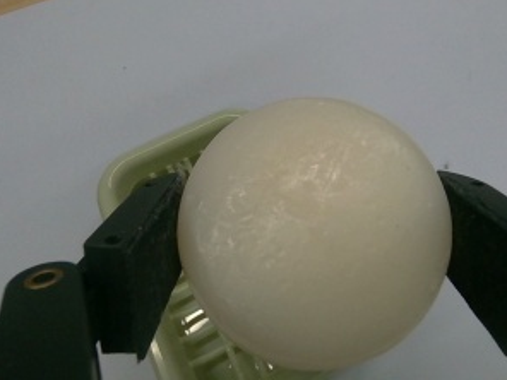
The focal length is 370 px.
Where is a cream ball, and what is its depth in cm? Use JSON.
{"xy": [314, 223], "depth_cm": 7.5}
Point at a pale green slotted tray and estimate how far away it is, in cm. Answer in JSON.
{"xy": [196, 355], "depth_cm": 14.5}
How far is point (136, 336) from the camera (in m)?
0.070
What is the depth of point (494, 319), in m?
0.076
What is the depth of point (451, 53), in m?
0.230
